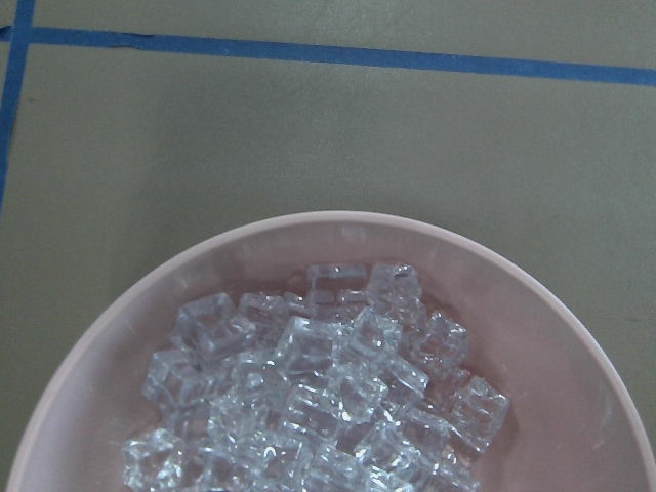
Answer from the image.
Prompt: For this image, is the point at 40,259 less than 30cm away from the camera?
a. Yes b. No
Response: a.

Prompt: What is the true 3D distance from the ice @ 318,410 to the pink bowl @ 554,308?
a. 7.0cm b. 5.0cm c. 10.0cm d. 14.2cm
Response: c.

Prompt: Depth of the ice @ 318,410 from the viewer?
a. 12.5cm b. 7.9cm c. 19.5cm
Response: c.

